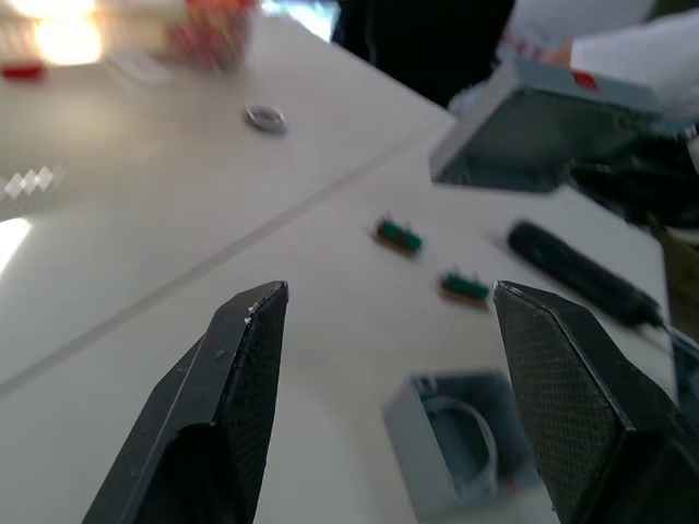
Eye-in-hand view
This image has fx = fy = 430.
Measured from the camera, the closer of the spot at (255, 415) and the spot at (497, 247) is the spot at (255, 415).
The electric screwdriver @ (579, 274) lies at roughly 45.6 centimetres from the camera.
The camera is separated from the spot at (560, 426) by 6.9 centimetres.
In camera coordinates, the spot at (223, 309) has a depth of 7.8 centimetres.
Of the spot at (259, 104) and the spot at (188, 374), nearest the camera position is the spot at (188, 374).
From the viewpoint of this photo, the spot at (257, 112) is 51.7 centimetres away.
